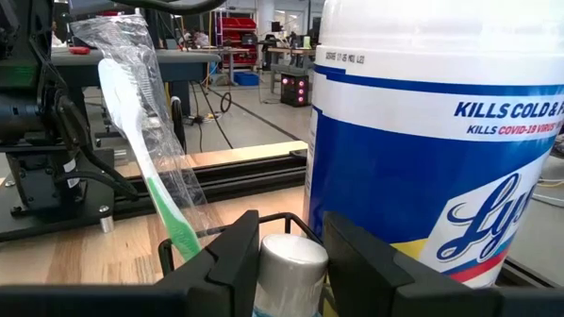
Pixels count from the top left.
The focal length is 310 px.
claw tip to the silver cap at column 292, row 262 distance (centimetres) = 2
